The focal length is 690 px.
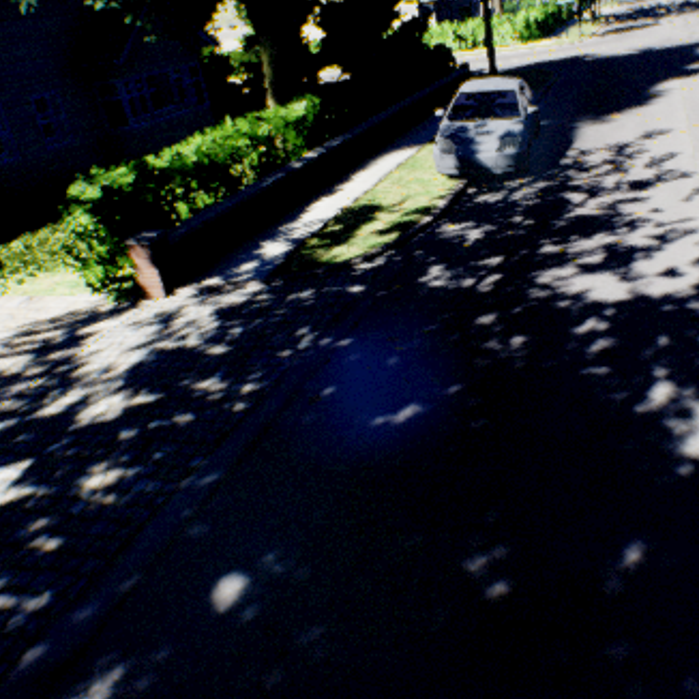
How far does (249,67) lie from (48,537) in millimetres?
23324

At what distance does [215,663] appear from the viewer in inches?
189

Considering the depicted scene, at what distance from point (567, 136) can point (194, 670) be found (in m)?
14.5

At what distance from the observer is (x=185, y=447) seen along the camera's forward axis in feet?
23.1

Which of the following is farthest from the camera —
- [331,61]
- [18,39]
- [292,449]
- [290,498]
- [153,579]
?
[331,61]

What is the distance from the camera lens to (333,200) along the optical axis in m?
13.9

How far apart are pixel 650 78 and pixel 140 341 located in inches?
767

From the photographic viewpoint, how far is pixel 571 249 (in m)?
9.41

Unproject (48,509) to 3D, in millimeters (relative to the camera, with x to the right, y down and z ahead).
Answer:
(-2499, 1298, 6601)

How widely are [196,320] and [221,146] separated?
14.9ft

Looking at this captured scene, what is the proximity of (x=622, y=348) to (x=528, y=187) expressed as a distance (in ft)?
21.4

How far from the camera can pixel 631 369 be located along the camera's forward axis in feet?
21.3

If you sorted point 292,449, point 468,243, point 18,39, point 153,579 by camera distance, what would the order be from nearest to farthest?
1. point 153,579
2. point 292,449
3. point 468,243
4. point 18,39

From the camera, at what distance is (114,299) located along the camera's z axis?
11072 mm

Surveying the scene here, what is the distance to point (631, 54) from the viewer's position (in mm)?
27128

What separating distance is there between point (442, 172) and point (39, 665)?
10.7m

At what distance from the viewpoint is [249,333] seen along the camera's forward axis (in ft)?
29.7

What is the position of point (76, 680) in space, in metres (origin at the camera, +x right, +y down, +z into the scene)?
(-1.65, 2.02, 4.97)

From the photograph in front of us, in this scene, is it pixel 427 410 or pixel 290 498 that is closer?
pixel 290 498

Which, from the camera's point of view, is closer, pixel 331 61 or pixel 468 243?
pixel 468 243

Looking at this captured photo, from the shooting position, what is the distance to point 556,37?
39.3 m

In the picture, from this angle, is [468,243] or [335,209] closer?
[468,243]

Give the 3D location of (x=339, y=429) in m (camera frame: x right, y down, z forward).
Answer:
(-0.05, 0.72, 6.73)
